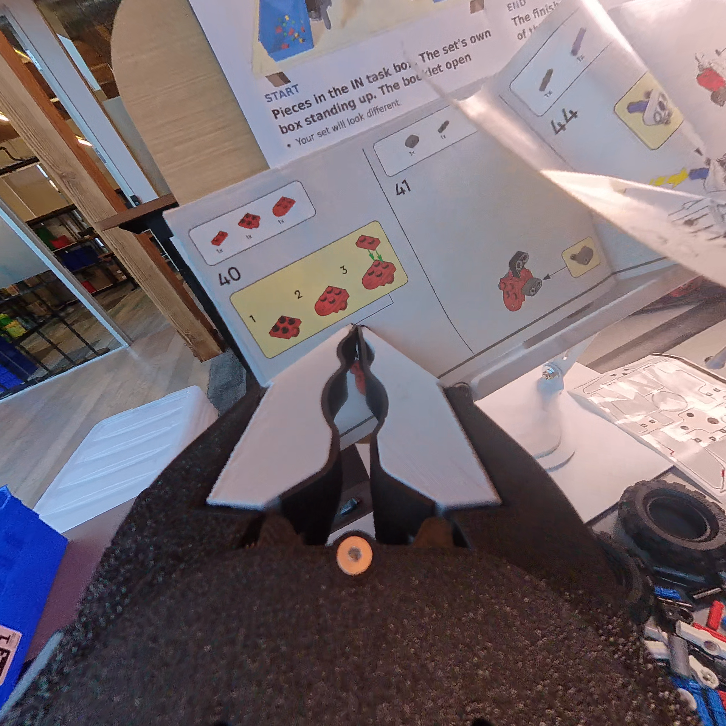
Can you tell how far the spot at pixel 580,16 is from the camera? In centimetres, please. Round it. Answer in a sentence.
From the viewpoint of this photo, the spot at pixel 580,16 is 11cm away.
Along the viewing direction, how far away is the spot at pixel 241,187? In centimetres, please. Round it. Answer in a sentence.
The camera is separated from the spot at pixel 241,187 by 13cm.
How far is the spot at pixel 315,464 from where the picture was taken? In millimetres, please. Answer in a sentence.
The spot at pixel 315,464 has a depth from the camera of 72mm.
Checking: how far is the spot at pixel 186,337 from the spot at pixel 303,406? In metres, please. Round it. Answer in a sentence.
distance from the spot at pixel 186,337 to the spot at pixel 303,406 is roughly 2.48m
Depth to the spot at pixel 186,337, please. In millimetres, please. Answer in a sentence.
Measured from the camera, the spot at pixel 186,337 is 2214mm away.
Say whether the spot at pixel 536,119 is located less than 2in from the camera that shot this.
Nope
